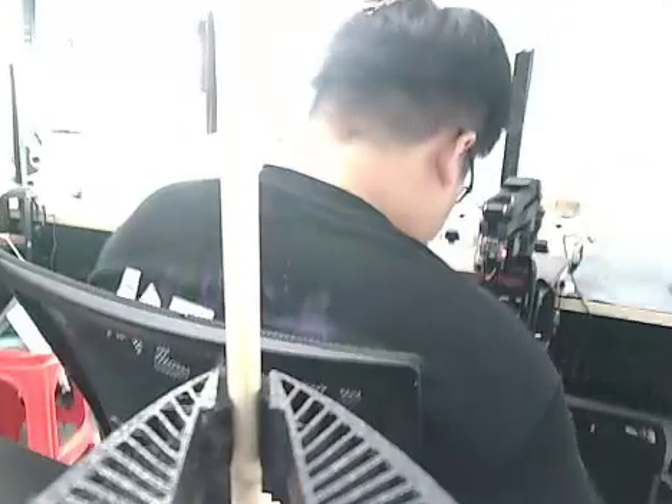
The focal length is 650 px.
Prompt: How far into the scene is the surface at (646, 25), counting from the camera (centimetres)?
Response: 156.1 cm.

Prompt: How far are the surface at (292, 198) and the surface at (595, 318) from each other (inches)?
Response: 46.0 in.

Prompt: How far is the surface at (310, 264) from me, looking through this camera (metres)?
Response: 0.526 m.

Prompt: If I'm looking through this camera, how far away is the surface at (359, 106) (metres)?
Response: 0.578 m.

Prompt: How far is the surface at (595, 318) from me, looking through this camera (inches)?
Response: 60.2 in.

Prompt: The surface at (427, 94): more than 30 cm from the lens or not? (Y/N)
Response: Y.

